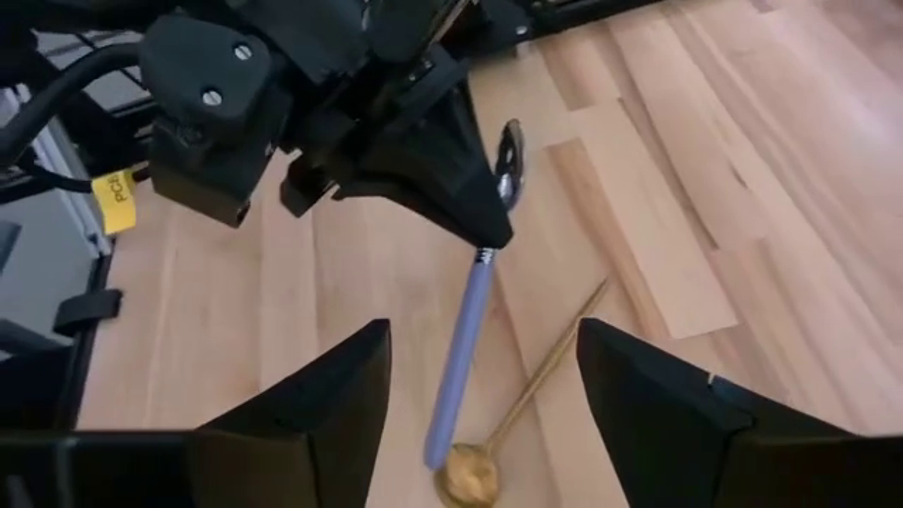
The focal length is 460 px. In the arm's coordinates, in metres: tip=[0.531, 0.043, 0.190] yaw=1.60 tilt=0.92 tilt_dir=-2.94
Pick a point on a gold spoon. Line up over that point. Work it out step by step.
Gold spoon: pixel (497, 438)
Going straight down, the gripper lands at: (537, 451)
Gap right in the picture ≈ -0.023 m
Gap up in the picture ≈ 0.008 m
Picture right, in the arm's axes = (cos(yaw), sin(yaw)) = (cos(1.60), sin(1.60)) = (-0.029, 1.000)
Picture up, in the arm's axes = (-sin(yaw), cos(yaw)) = (-1.000, -0.029)
Move = gap right × picture right + gap up × picture up = -0.023 × (-0.029, 1.000) + 0.008 × (-1.000, -0.029) = (-0.007, -0.023) m
New position = tip + move = (0.531, 0.043) + (-0.007, -0.023) = (0.524, 0.020) m
Distance to move = √((-0.007)² + (-0.023)²) = 0.024 m
Lined up before moving (within 0.02 m)? 0.024 ≥ 0.02, so no
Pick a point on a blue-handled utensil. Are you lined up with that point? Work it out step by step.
Blue-handled utensil: pixel (462, 347)
Going straight down, the gripper lands at: (537, 451)
Gap right in the picture ≈ -0.021 m
Gap up in the picture ≈ 0.024 m
Picture right, in the arm's axes = (cos(yaw), sin(yaw)) = (cos(1.60), sin(1.60)) = (-0.029, 1.000)
Picture up, in the arm's axes = (-sin(yaw), cos(yaw)) = (-1.000, -0.029)
Move = gap right × picture right + gap up × picture up = -0.021 × (-0.029, 1.000) + 0.024 × (-1.000, -0.029) = (-0.023, -0.022) m
New position = tip + move = (0.531, 0.043) + (-0.023, -0.022) = (0.508, 0.021) m
Distance to move = √((-0.023)² + (-0.022)²) = 0.032 m
Lined up (within 0.02 m)? 0.032 ≥ 0.02, so no
